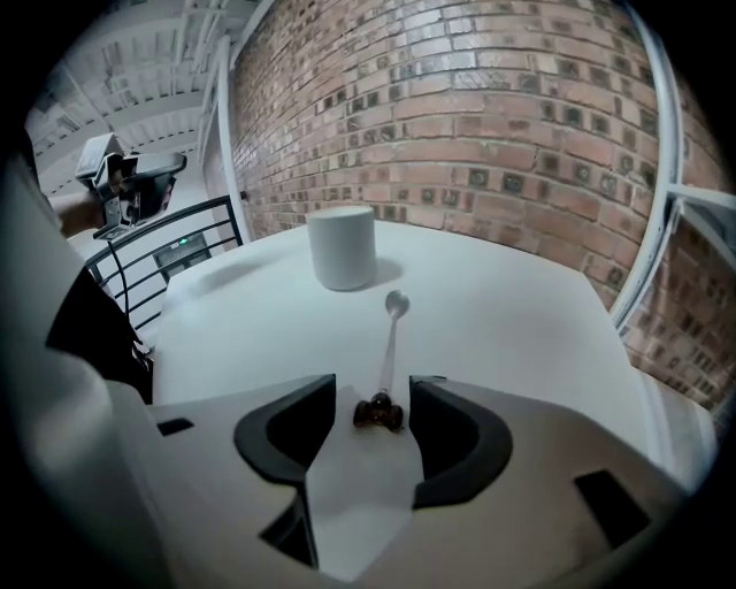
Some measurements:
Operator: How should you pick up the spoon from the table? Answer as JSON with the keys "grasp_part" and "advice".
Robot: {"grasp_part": "handle", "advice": "Close your jaws gently across the thin handle, without pressing hard into the tabletop."}
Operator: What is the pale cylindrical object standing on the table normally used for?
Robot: Holding drinks
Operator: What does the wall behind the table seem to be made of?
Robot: Brick
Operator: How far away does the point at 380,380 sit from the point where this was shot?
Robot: 129 mm.
